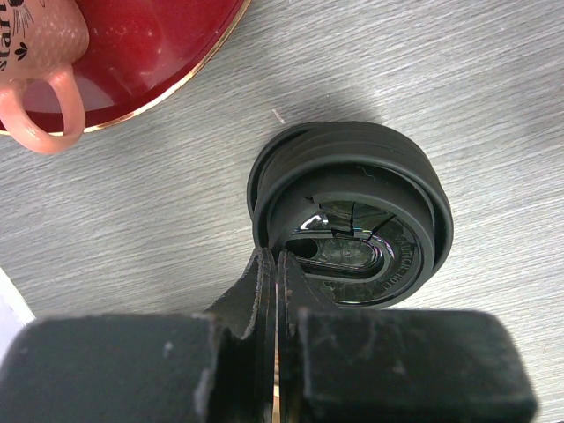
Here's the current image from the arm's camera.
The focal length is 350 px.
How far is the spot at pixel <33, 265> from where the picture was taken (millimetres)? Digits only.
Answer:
265
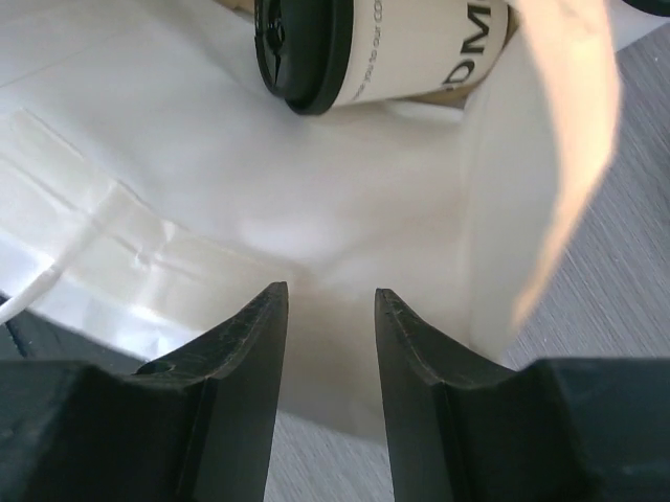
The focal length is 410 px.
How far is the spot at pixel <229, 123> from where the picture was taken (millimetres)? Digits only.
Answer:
212
